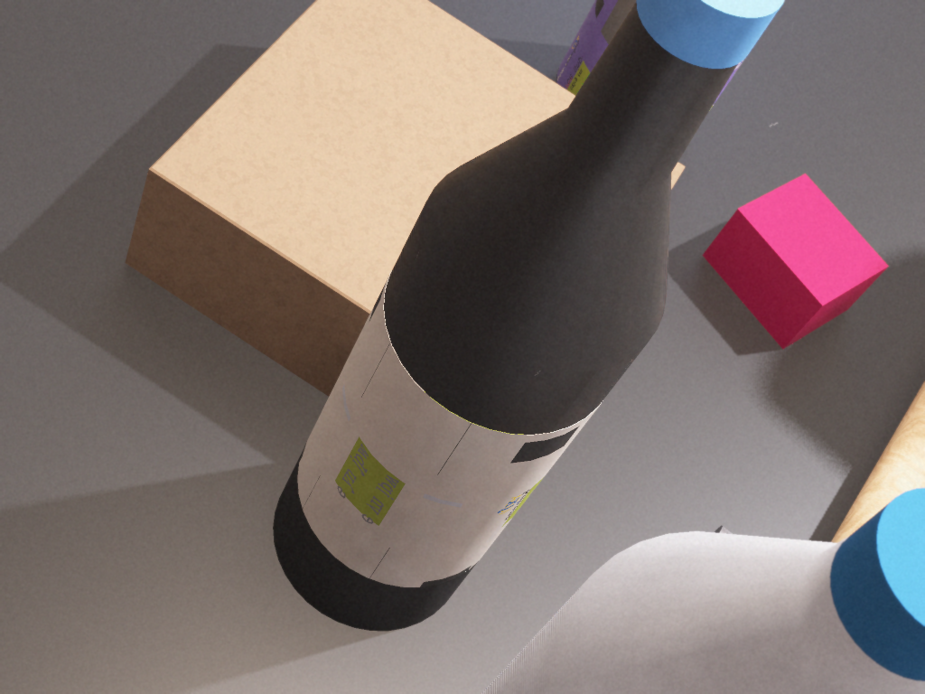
**What depth does the camera see the block at 793,260 at in mm? Digits only.**
690

**Q: distance between the spot at pixel 261,85 and the bottle at 504,325 in mm? Digits only.**
237

**How far does the bottle at 504,325 lie from the point of view of this shot in mm? Digits only.**
414

**Distance between the spot at pixel 341,567 and the block at 793,260 please
Answer in mm. Digits only.**
272

**Length of the straight line joining the spot at pixel 431,482 and the spot at pixel 577,680 in mm? Digits only.**
170

**What's farther from the viewpoint: the spot at pixel 261,85 or the spot at pixel 675,131?**
spot at pixel 261,85

**How far back from the lens is the spot at pixel 621,288 in mm? Digits only.**
411

